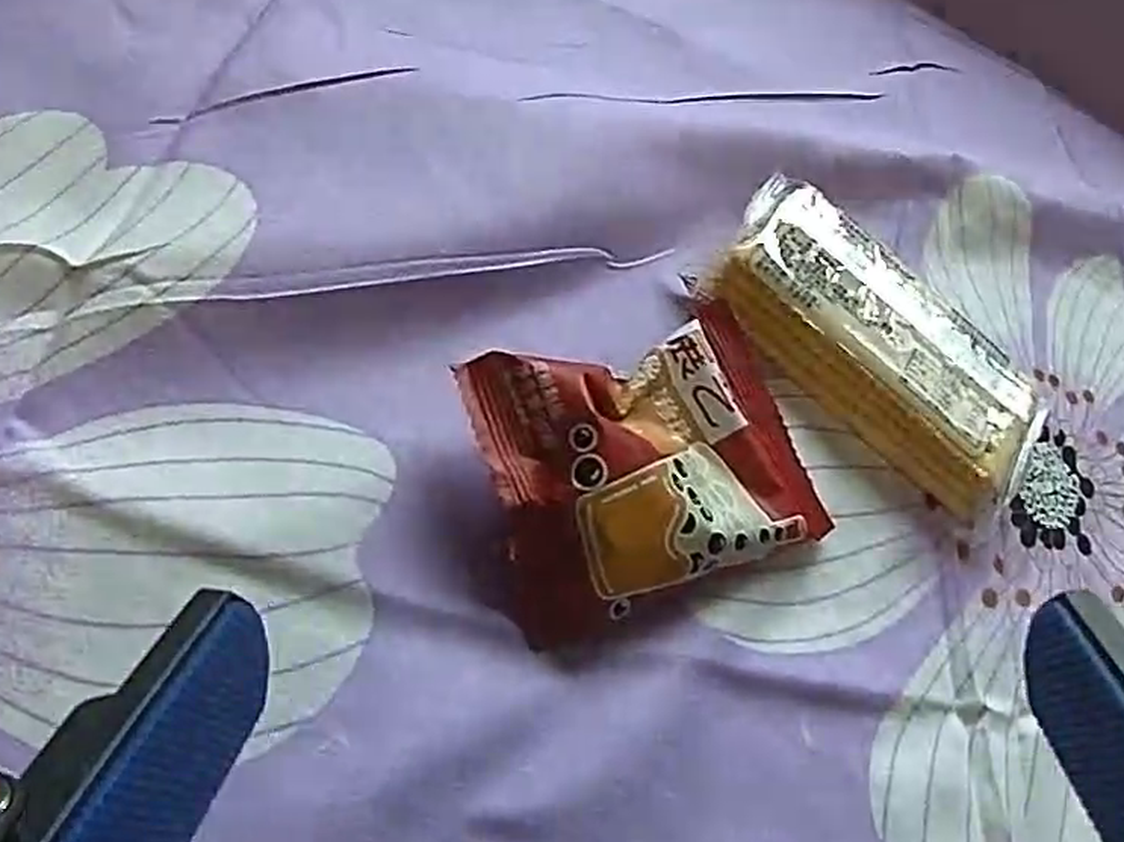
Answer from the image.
**Turned a quarter turn clockwise, would the red snack packet at <646, 486> sit above the yellow wafer pack at <876, 346> in the picture? Answer in JSON.**
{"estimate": "yes"}

**In a mirror-image copy of this picture, where would the red snack packet at <646, 486> be relative to the yellow wafer pack at <876, 346>: left or right? Answer in JSON.**
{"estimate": "right"}

